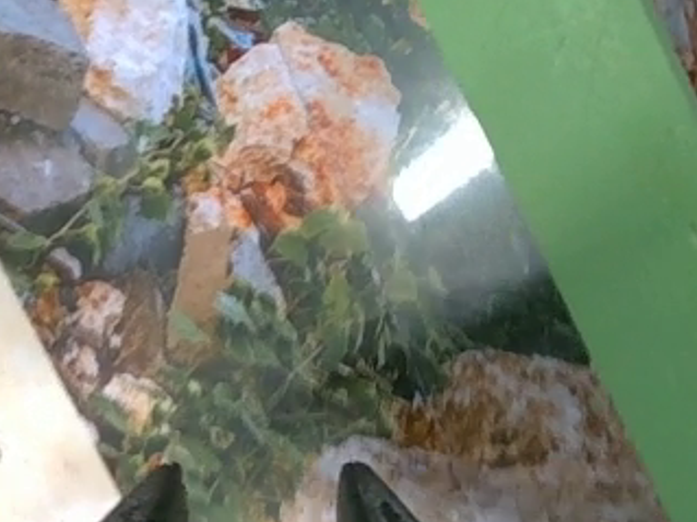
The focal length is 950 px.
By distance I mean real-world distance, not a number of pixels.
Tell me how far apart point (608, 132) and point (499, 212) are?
0.034 meters

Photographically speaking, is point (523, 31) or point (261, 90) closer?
point (523, 31)

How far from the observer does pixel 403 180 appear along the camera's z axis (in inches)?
5.57

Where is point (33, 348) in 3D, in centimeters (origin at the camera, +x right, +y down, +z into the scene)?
(-6.4, 1.8, 18.7)

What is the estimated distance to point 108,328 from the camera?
6.86 inches

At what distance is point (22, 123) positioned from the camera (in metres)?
0.170

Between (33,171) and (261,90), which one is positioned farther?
(33,171)

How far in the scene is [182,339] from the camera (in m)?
0.168

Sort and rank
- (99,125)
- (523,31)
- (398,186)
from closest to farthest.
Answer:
(523,31) → (398,186) → (99,125)

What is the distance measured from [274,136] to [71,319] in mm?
59

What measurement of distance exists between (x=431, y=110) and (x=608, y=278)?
4.1 cm

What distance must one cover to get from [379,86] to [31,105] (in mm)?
68

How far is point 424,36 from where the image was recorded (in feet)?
0.441

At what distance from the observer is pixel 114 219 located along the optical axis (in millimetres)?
167

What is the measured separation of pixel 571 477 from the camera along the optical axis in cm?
14.2

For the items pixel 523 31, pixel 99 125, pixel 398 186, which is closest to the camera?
pixel 523 31

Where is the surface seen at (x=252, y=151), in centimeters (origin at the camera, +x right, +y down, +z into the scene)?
(-1.6, -1.7, 15.2)

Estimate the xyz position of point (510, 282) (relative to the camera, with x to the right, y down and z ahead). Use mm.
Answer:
(23, 3, 138)

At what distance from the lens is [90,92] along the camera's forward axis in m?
0.162

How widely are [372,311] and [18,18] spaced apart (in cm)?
8.0

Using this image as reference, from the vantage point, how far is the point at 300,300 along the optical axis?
0.508ft

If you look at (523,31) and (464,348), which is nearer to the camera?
(523,31)
